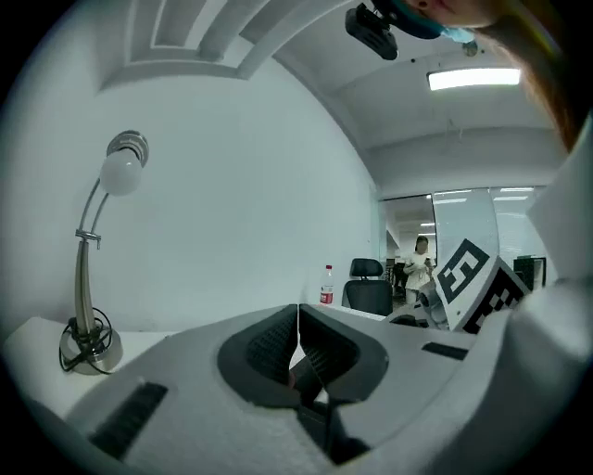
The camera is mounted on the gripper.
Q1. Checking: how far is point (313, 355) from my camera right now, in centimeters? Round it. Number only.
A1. 8

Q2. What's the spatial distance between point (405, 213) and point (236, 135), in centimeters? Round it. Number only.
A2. 510

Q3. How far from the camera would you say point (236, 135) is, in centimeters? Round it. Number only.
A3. 46

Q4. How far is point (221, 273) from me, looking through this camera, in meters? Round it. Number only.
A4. 0.42

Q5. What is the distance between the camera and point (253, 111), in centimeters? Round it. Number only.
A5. 51

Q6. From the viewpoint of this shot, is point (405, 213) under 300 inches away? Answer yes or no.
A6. yes

